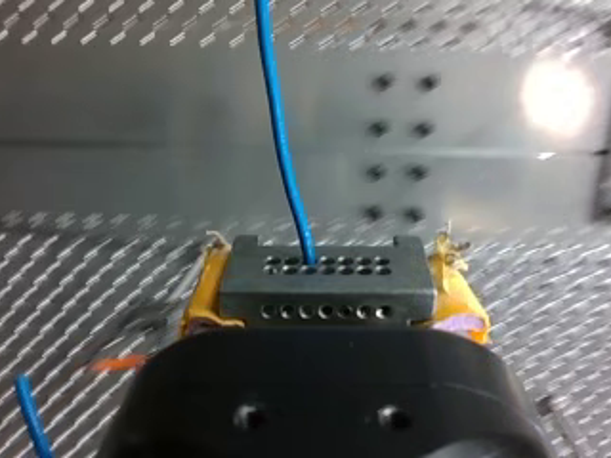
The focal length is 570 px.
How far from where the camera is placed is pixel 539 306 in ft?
1.413

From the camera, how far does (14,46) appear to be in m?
0.395

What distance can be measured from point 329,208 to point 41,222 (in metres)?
0.213

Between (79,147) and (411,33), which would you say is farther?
(79,147)

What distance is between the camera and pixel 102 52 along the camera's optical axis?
1.289 feet

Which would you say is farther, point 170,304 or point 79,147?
point 170,304

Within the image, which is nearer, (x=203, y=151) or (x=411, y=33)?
(x=411, y=33)

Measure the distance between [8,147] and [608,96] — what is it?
0.418 meters

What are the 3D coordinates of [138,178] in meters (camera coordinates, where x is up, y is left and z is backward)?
(0.036, 0.120, -0.417)

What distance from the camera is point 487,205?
0.410m

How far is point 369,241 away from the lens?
0.423 meters

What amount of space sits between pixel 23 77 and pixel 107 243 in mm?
127

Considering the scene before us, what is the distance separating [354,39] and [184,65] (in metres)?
0.116

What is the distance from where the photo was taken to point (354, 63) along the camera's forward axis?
0.386 m

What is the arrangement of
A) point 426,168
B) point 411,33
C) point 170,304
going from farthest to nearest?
point 170,304 > point 426,168 > point 411,33

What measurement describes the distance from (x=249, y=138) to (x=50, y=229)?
6.49 inches

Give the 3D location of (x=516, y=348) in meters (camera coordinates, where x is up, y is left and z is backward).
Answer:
(-0.093, -0.165, -0.442)

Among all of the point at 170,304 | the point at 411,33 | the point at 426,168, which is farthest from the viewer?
the point at 170,304

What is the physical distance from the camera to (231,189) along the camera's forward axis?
41.6cm

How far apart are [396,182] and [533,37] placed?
0.130 m

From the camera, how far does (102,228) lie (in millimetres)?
430

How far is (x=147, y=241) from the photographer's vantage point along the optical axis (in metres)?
0.431

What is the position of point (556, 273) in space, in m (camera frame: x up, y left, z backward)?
(-0.034, -0.188, -0.423)
